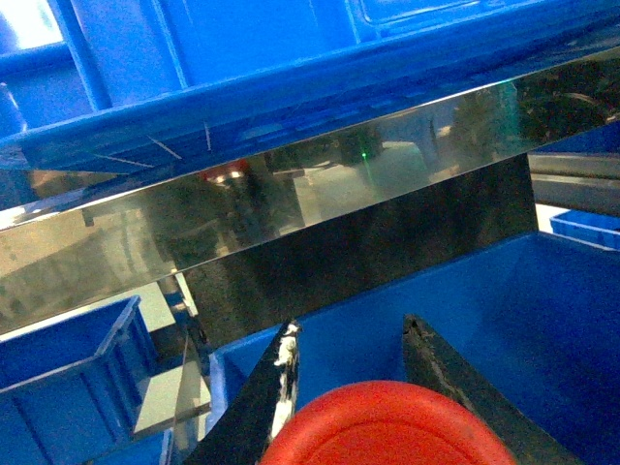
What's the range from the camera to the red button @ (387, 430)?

64 mm.

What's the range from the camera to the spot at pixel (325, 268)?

469 mm.

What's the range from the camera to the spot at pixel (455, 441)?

65 mm.

